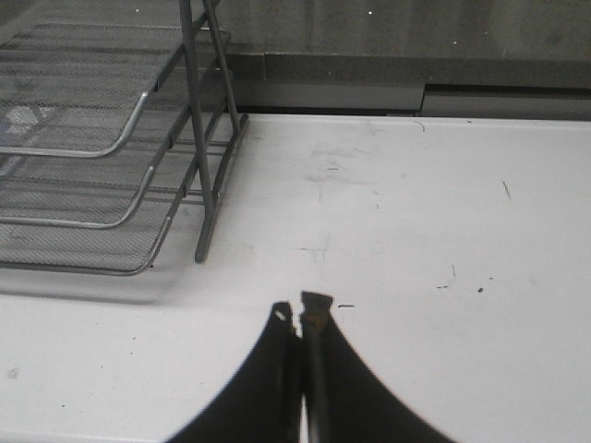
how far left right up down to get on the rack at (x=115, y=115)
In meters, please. left: 0.140 m and up: 0.016 m
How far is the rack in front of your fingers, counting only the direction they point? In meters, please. ~0.264 m
